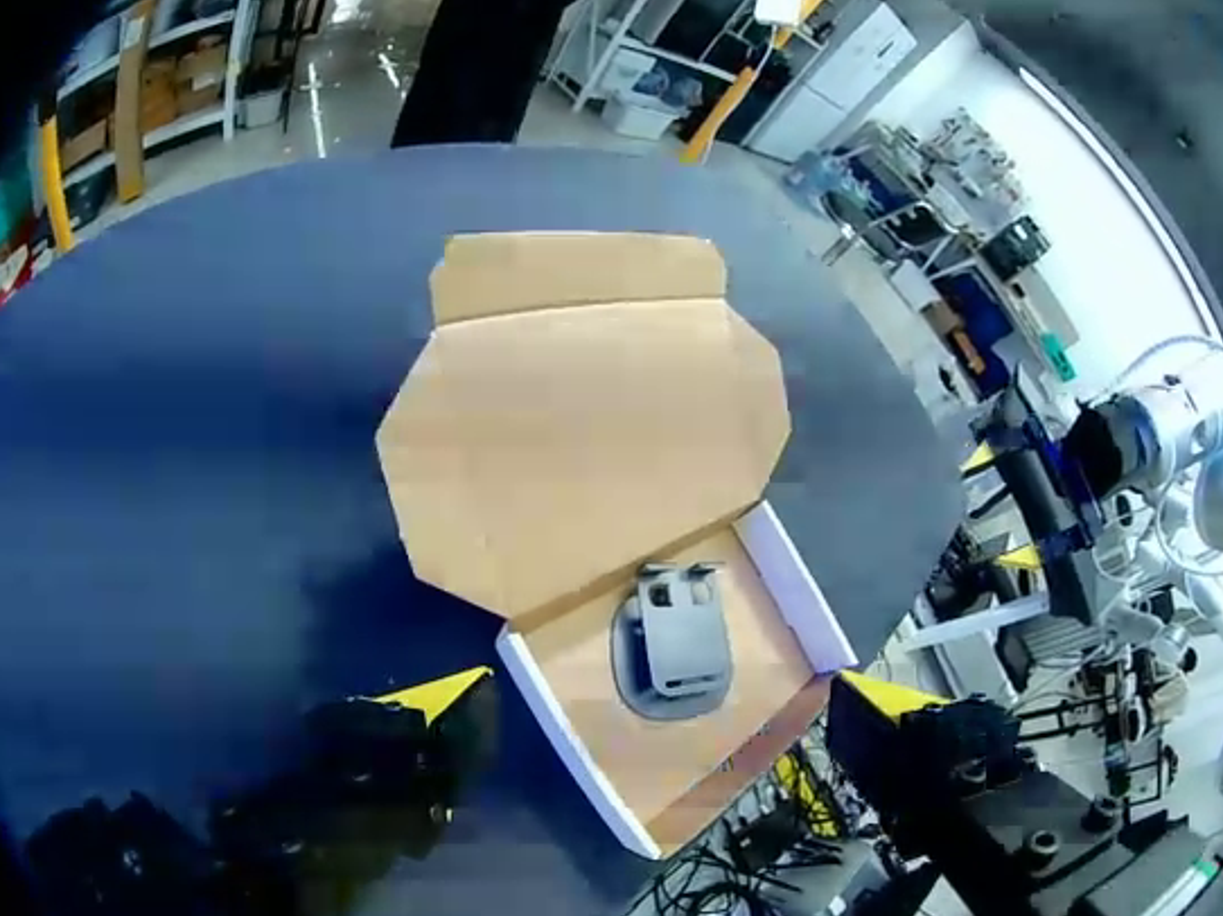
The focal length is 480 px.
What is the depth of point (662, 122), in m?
2.249
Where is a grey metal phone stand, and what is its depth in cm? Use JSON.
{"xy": [669, 630], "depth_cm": 26.8}
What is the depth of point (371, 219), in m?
0.298
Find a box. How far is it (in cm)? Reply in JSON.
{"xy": [583, 429], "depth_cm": 22.6}
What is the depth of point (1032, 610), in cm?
112.8
